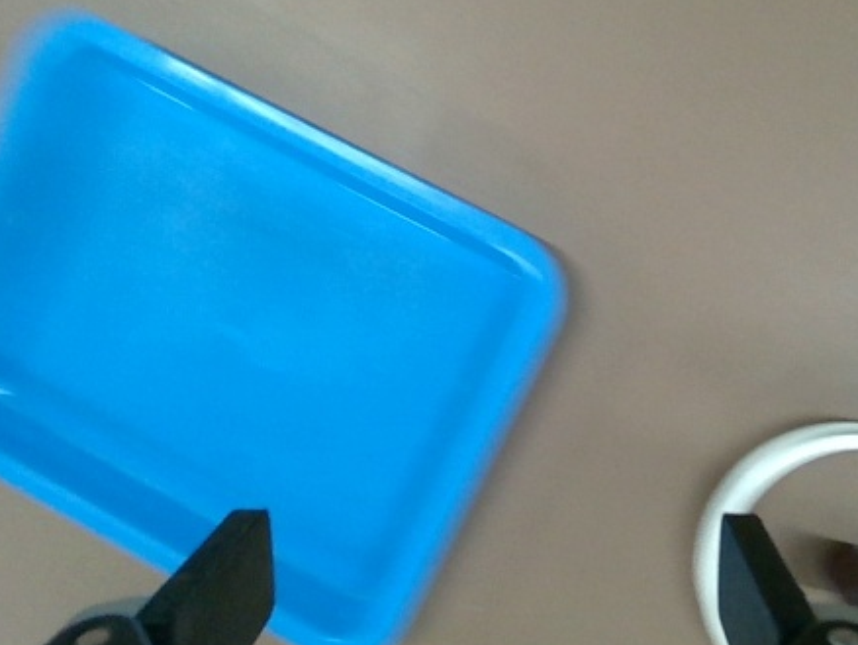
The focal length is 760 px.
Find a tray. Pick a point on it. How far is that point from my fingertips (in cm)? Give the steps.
Where the fingertips would meet: pixel (495, 554), depth ≈ 16.4 cm
Tray: pixel (204, 320), depth ≈ 44.3 cm
Forward = object depth - fingertip depth = 44.3 - 16.4 = 27.9 cm
Right of the fingertips ≈ -18.8 cm
Down from the fingertips ≈ -3.1 cm
Distance = sqrt(forward^2 + right^2 + down^2) = sqrt(27.9^2 + (-18.8)^2 + (-3.1)^2) = 33.8 cm
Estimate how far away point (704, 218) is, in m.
0.414
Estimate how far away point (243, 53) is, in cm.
43.1
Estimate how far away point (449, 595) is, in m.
0.441
